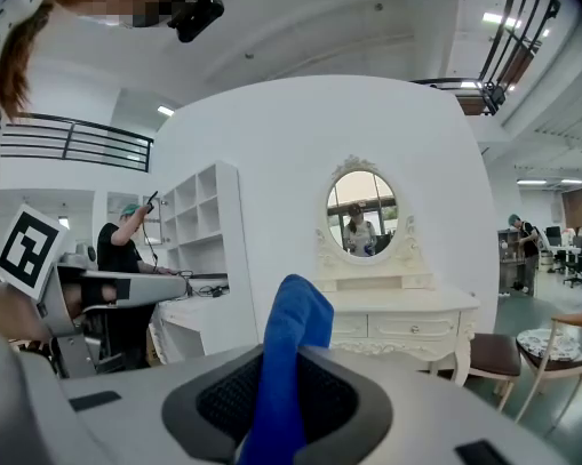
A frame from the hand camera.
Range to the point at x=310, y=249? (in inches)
approximately 49 in
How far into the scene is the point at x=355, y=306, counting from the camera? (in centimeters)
approximately 71 cm
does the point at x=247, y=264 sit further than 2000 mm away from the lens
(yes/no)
no
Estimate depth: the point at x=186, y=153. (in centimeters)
approximately 207 cm
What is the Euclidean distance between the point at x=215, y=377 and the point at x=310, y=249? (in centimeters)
approximately 120 cm
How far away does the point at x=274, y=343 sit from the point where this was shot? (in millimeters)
approximately 89 mm
